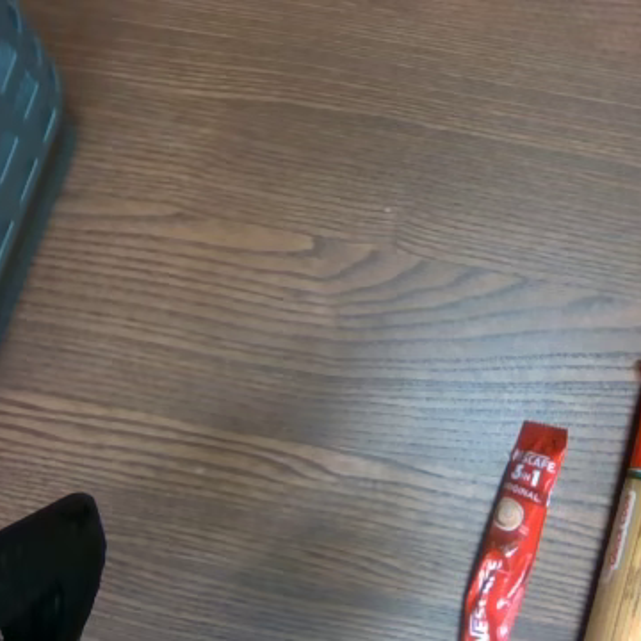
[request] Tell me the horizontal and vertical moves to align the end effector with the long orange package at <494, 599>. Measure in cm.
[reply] 5.0 centimeters to the right, 19.4 centimeters down
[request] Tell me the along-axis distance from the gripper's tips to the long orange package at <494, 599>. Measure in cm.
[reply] Roughly 13.9 centimeters
